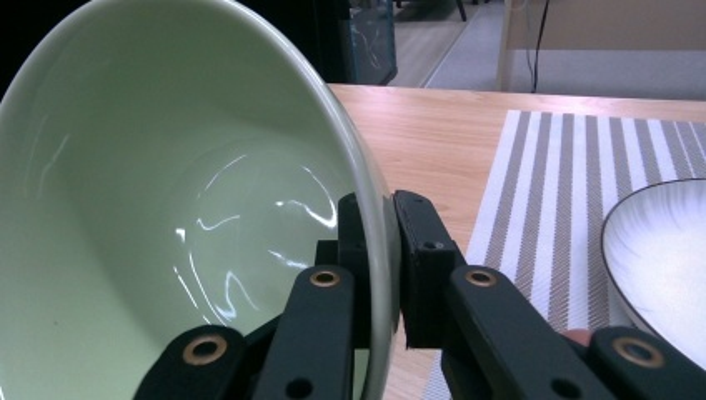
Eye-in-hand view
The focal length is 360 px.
The spot at pixel (115, 189) is at a depth of 14.0 cm.
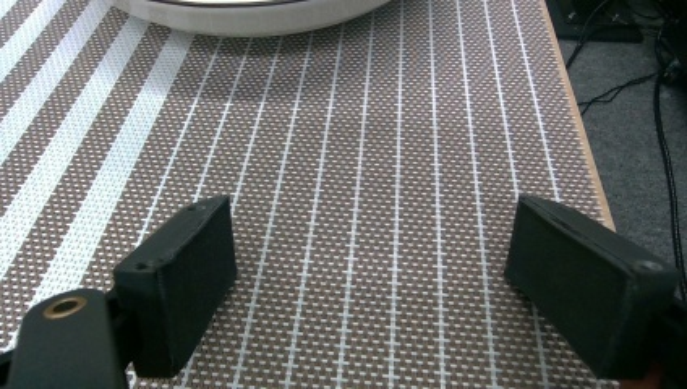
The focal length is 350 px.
The spot at pixel (587, 300) is at a depth of 6.4 cm.
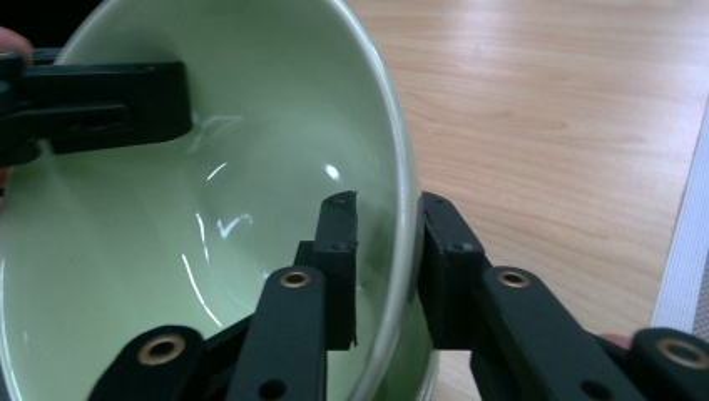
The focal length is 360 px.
The spot at pixel (433, 27) is at a depth of 43.2 cm.
